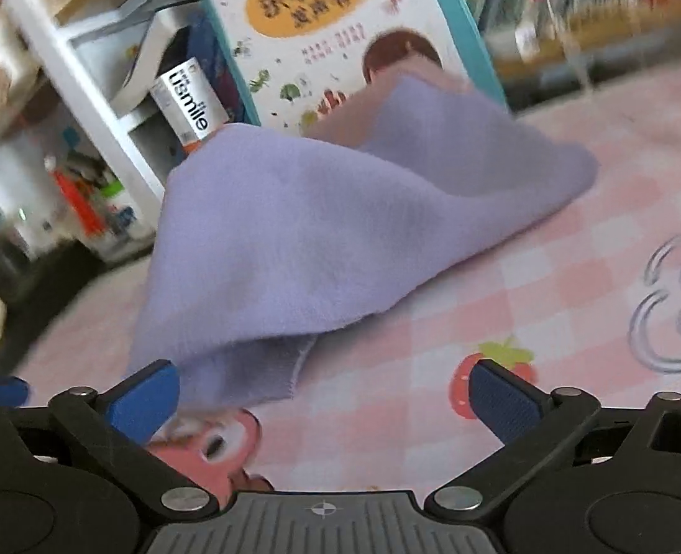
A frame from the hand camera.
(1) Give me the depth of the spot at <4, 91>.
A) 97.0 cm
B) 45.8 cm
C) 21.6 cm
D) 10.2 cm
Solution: B
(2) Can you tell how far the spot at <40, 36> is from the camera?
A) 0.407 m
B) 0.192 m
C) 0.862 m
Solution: A
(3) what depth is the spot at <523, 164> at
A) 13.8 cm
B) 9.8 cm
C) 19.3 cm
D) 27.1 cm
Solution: D
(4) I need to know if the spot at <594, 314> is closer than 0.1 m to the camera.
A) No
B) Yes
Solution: A
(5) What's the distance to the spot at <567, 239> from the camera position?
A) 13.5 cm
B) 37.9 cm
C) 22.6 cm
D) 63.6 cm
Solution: C
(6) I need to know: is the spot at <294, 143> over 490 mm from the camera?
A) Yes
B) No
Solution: B
